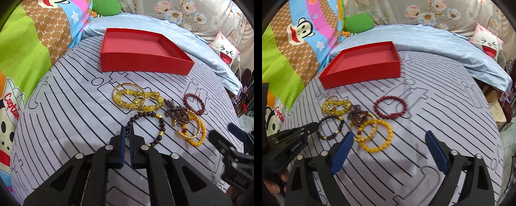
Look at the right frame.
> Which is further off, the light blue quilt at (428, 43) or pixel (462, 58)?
light blue quilt at (428, 43)
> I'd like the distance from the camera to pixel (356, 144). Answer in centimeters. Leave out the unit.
15.6
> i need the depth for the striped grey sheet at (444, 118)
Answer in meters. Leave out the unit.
0.170
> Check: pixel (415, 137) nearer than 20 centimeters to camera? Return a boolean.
True
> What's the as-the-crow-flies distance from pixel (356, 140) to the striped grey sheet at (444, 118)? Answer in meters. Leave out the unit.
0.169
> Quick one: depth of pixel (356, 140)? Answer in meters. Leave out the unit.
0.157
